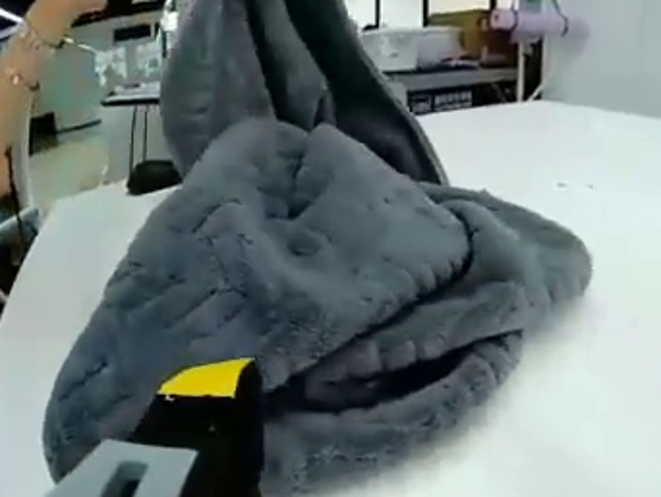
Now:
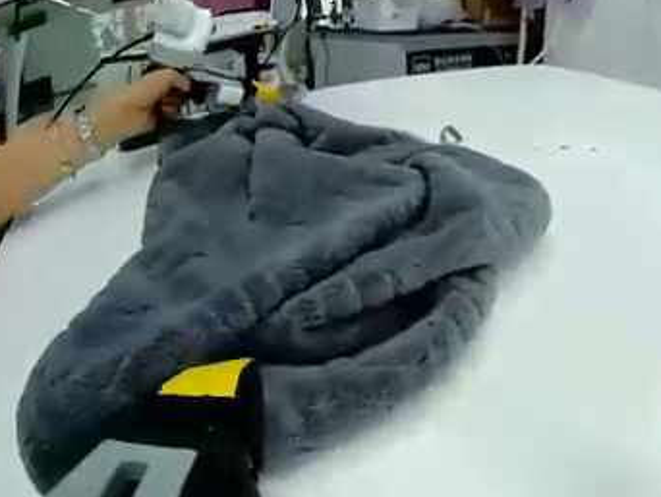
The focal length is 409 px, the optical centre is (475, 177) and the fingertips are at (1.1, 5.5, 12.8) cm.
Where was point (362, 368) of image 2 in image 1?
[366, 425]
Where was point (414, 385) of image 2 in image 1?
[419, 444]
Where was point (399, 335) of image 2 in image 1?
[413, 394]
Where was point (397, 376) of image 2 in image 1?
[401, 434]
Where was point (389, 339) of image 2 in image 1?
[404, 397]
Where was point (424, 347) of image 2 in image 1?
[433, 409]
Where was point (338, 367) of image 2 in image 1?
[346, 420]
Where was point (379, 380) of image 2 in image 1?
[381, 437]
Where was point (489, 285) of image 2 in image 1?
[513, 350]
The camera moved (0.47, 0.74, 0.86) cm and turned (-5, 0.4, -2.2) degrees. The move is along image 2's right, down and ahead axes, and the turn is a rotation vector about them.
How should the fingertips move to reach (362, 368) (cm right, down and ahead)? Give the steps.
In image 1: (366, 425)
Lens distortion: too large to triangulate
Estimated depth: about 15.2 cm
Right of the camera: about -4.7 cm
Down from the camera: about 7.9 cm
From the fingertips = (right, down, depth) - fingertips = (-4.7, 7.9, 15.2) - (1.1, 5.5, 12.8) = (-5.8, 2.4, 2.4) cm
Is that point where the fingertips would close? no
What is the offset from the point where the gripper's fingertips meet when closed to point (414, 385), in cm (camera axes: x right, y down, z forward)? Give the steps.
In image 1: (419, 444)
Lens distortion: too large to triangulate
Estimated depth: about 16.5 cm
Right of the camera: about -2.7 cm
Down from the camera: about 9.3 cm
From the fingertips = (right, down, depth) - fingertips = (-2.7, 9.3, 16.5) - (1.1, 5.5, 12.8) = (-3.8, 3.8, 3.7) cm
Is that point where the fingertips would close? no
